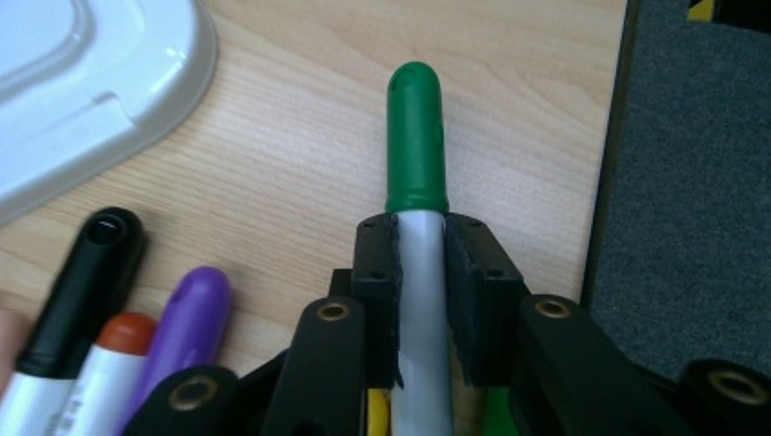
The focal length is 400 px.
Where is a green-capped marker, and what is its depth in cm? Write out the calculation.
Location: (415, 131)
Edge pixels: (387, 137), (441, 138)
Size in the image = √((441 - 387)² + (138 - 137)²) = 54 px
True size ≈ 1.4 cm
Distance = focal length × true size / size in the image = 400 × 1.4 / 54 = 10.4 cm
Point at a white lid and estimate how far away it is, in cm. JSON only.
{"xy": [108, 60], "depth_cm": 13.7}
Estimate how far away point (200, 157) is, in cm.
13.5
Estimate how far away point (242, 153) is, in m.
0.135
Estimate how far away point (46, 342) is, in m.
0.103
